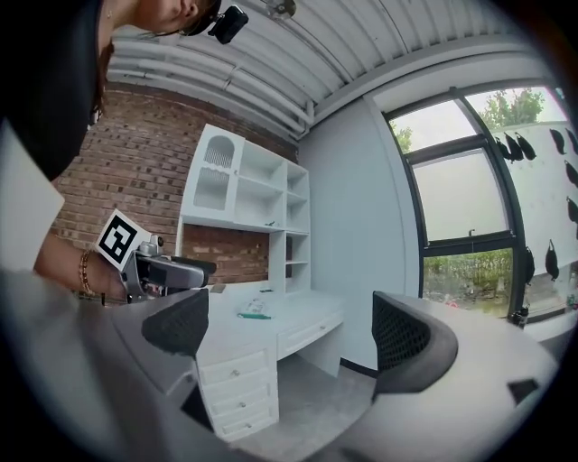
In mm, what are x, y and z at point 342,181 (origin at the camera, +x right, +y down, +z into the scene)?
(512, -433, 1216)

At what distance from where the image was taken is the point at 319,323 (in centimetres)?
66.3

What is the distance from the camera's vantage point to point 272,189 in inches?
41.83

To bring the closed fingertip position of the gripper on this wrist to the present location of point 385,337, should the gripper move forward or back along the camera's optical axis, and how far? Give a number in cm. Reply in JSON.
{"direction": "back", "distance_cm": 5.4}

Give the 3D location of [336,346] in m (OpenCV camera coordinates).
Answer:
(0.382, 0.962, 0.860)

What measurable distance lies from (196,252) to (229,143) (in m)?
0.830

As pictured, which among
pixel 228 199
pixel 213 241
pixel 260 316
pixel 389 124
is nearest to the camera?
pixel 260 316

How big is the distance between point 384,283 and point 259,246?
1077mm

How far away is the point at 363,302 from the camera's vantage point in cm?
90.8

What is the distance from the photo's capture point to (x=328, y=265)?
1.195m

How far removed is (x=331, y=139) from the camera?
1368 millimetres

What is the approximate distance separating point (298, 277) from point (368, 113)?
1816mm

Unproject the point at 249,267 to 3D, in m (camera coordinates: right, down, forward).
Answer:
(-0.348, 0.359, 1.154)

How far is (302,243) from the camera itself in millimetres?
1258

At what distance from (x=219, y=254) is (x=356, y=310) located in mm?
1183

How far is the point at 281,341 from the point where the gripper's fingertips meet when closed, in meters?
0.592

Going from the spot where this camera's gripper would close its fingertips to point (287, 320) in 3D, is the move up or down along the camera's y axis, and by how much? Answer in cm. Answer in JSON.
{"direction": "down", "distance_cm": 41.4}

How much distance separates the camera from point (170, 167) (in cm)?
80.4

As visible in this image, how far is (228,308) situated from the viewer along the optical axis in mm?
681

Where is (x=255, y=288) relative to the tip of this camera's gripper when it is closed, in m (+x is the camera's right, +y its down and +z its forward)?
(-0.273, 0.453, 0.945)

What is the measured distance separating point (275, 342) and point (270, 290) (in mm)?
631

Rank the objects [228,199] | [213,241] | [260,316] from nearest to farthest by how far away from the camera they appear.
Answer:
1. [260,316]
2. [228,199]
3. [213,241]

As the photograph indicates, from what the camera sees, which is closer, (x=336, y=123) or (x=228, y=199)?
(x=228, y=199)

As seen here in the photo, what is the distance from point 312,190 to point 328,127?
33.53 inches

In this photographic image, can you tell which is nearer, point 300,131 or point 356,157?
point 356,157

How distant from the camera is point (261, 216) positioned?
3.970 feet
